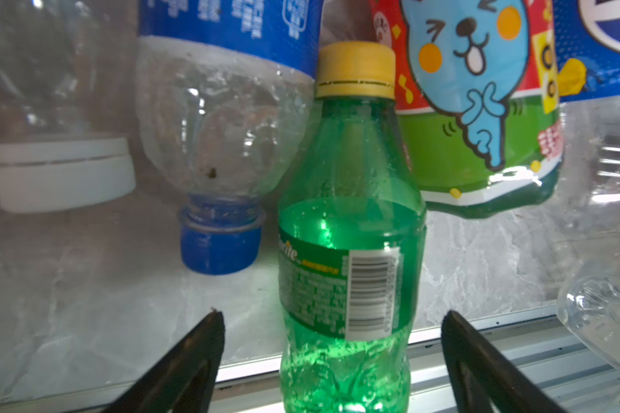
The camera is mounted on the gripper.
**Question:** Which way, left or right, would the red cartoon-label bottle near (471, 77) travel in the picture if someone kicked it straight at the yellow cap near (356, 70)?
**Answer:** Left.

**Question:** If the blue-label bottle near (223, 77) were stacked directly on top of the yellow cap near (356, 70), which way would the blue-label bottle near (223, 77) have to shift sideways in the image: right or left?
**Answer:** Right.

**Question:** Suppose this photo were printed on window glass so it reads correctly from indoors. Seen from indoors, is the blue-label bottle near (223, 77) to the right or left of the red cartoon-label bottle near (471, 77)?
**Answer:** Left.

